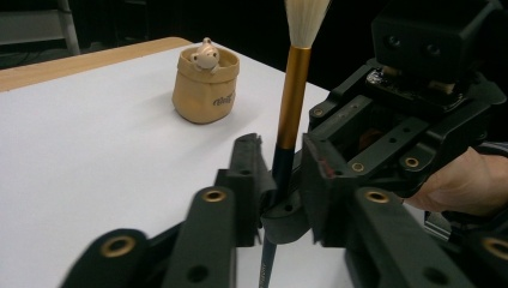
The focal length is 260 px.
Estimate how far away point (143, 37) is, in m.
1.46
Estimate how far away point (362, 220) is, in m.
0.06
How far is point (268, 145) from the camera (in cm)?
34.4
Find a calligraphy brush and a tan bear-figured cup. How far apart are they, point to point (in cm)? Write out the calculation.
Calligraphy brush: pixel (307, 21), depth: about 7.4 cm
Tan bear-figured cup: pixel (204, 93), depth: about 31.8 cm
Gap in the image plane: about 8.1 cm
Depth gap = 31.8 - 7.4 = 24.4 cm
Straight-line distance = sqrt(gap in the image plane^2 + depth gap^2) = sqrt(8.1^2 + 24.4^2) = 25.7 cm
